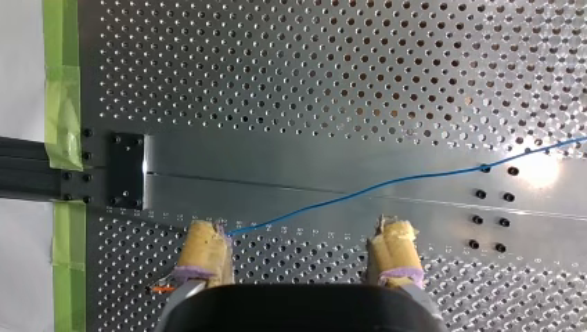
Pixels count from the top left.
- Give me the depth of the surface at (439, 246). A rough figure will do.
- 50cm
- From the camera, how far is the surface at (8, 263)? A rough figure will do.
- 60cm
- Find the difference in distance from the camera, the surface at (38, 170) versus the surface at (353, 114). A rough figure will do.
- 8cm
- Please estimate how far the surface at (439, 246) lies from the surface at (353, 114). A rough figure will do.
- 19cm
- distance from camera to the surface at (540, 245)? A rough figure will do.
- 48cm
- Camera distance of the surface at (262, 86)? A rough figure will do.
- 51cm
